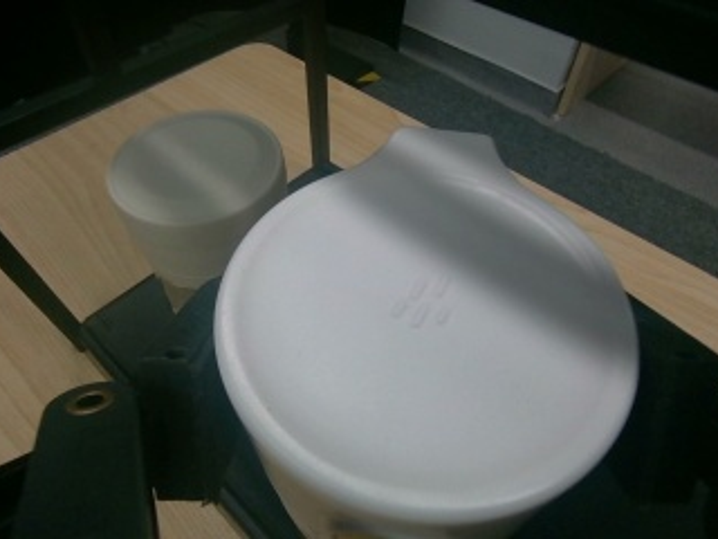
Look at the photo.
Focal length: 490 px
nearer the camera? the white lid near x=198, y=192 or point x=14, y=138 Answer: The white lid near x=198, y=192
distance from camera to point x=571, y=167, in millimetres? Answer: 1422 mm
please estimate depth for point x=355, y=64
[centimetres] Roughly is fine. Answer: 176 cm
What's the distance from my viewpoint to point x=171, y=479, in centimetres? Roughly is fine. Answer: 7 cm
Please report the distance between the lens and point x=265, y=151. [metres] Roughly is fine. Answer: 0.17 m
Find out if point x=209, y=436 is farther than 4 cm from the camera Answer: Yes
